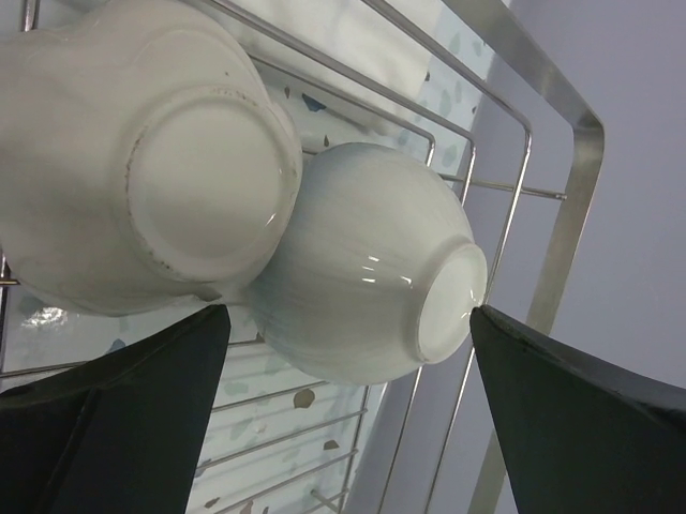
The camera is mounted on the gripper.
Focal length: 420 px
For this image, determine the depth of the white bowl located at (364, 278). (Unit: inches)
6.0 in.
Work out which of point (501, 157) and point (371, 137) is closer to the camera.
Point (371, 137).
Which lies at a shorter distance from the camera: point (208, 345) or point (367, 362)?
Point (208, 345).
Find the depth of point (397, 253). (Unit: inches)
6.2 in.
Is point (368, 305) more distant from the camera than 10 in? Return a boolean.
False
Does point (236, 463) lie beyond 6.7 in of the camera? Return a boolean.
True
